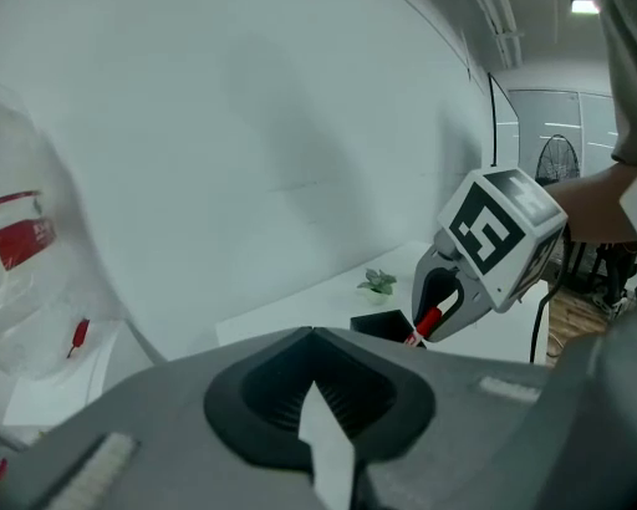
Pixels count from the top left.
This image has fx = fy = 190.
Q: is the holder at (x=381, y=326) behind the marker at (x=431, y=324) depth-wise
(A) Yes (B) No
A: (A)
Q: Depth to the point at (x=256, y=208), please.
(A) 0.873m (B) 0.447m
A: (B)
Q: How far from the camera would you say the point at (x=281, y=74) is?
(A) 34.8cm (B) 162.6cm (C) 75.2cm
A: (A)
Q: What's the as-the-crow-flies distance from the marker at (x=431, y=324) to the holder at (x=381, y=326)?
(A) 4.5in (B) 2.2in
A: (A)
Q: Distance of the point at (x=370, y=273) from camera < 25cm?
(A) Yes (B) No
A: (B)
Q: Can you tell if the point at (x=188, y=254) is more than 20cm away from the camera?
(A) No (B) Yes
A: (B)
